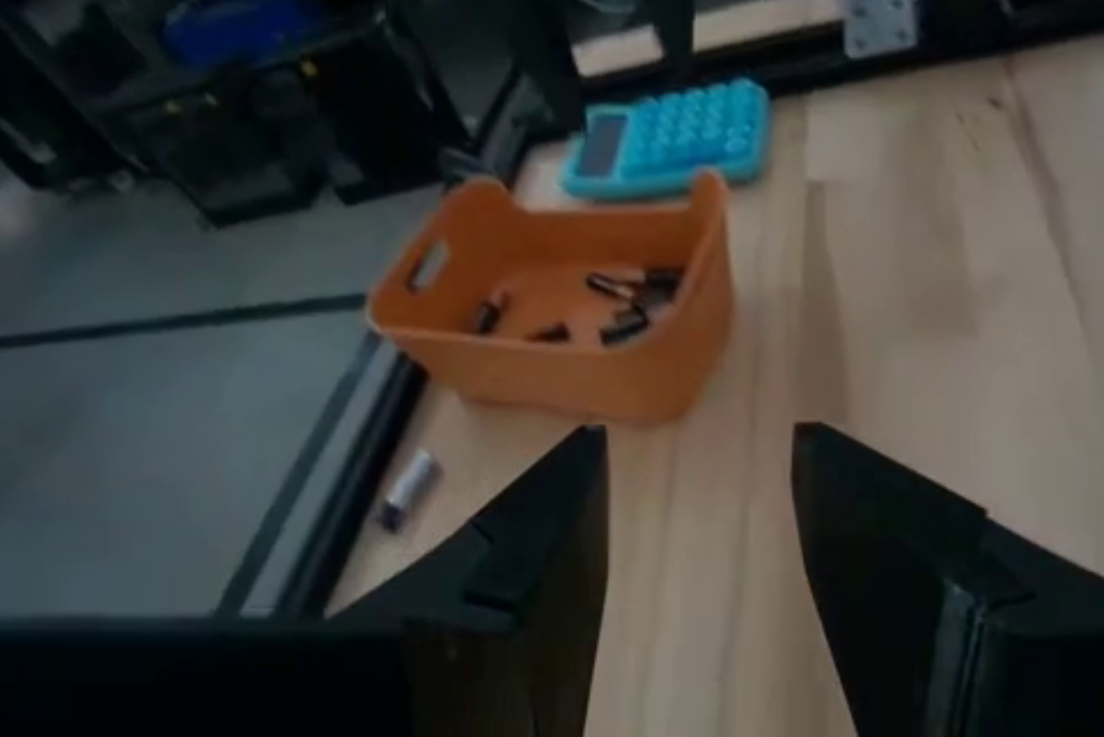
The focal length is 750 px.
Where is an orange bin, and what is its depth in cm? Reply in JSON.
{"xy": [522, 255], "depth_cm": 52.6}
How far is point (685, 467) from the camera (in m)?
0.387
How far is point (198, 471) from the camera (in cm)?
183.7
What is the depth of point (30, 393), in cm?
239.1
